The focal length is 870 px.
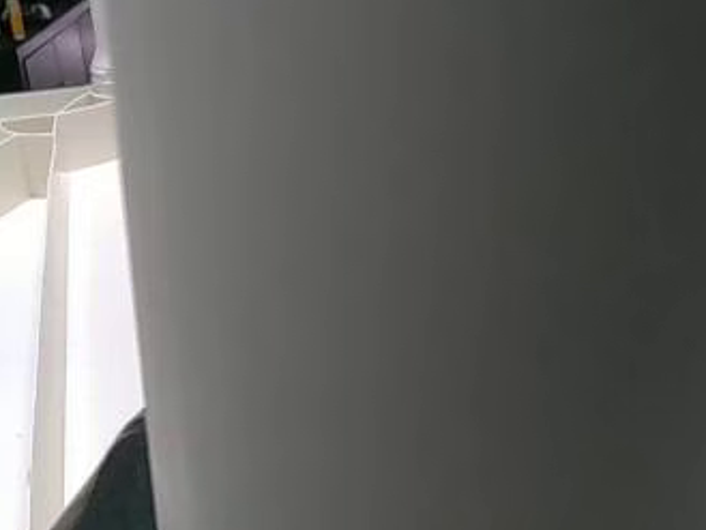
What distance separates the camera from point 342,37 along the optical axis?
0.05 meters

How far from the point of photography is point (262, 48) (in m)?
0.05

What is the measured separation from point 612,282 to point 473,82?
0.53 inches

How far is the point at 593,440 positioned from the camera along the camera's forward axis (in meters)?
0.05

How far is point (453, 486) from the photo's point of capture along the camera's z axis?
0.06 meters

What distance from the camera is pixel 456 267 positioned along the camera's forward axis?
0.05 metres

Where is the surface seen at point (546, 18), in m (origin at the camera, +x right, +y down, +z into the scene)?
(0.010, -0.012, 0.046)

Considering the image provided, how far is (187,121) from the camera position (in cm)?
5.3

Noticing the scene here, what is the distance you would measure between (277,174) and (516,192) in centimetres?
1.4

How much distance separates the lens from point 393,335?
5.2cm

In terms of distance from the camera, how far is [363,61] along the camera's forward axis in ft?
0.16

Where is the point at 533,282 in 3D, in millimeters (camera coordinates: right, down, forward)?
(10, 1, 50)

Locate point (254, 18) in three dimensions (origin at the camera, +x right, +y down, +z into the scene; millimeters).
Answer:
(-6, -14, 49)

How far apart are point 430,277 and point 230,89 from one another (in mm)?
16

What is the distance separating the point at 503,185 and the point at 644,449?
0.02 meters

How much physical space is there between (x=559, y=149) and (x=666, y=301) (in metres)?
0.01

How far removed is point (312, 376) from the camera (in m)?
0.06
